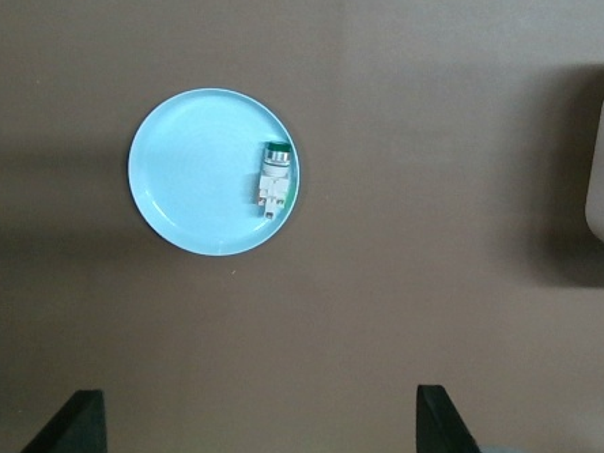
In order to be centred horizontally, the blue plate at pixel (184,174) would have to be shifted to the right.
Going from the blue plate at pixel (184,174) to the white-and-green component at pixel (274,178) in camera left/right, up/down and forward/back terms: 10.1 centimetres to the right, 0.6 centimetres down and 3.0 centimetres back.
